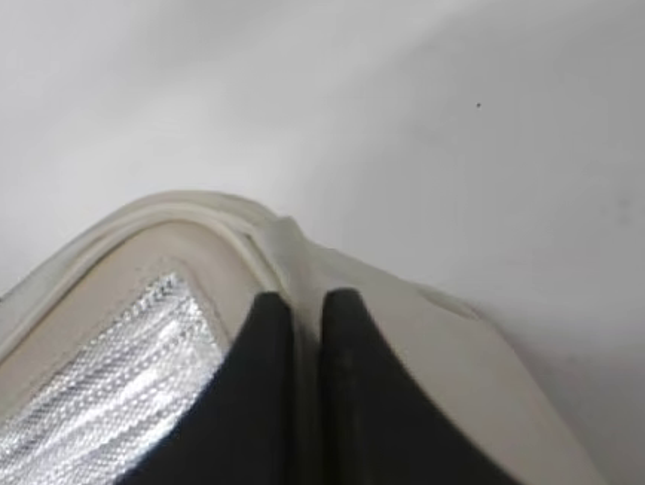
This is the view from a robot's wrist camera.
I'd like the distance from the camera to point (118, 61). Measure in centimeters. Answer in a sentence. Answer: It's roughly 34.0 centimetres from the lens.
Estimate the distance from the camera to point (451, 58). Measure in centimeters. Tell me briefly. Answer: Around 24.5 centimetres.
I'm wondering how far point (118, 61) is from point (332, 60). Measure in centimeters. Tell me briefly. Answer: Somewhere around 12.2 centimetres.
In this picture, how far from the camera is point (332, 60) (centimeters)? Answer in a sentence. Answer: Point (332, 60) sits about 27.2 centimetres away.
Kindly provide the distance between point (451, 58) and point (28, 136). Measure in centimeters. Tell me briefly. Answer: Around 22.5 centimetres.
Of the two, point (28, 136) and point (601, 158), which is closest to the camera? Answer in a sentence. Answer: The closer one is point (601, 158).
